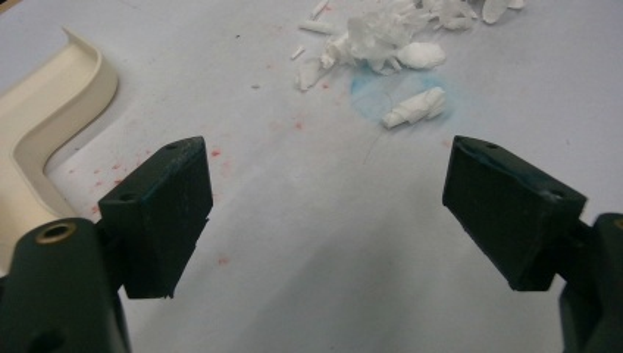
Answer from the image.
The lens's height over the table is 12.3 centimeters.
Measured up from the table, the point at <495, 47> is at 0.0 centimeters.
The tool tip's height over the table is 3.4 centimeters.
